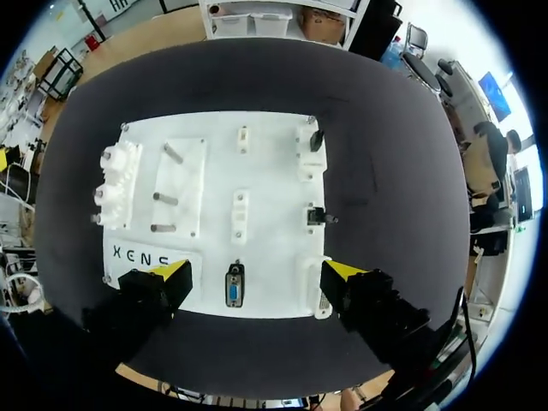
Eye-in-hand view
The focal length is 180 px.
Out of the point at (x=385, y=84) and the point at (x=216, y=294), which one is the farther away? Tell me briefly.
It's the point at (x=385, y=84).
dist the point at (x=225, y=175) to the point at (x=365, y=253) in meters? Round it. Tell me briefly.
0.20 meters
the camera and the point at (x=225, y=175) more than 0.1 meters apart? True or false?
true
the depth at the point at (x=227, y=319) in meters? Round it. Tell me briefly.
I'd say 0.18 meters.
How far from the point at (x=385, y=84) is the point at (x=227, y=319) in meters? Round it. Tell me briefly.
Just about 0.49 meters.
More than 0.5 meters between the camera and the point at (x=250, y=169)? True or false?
false
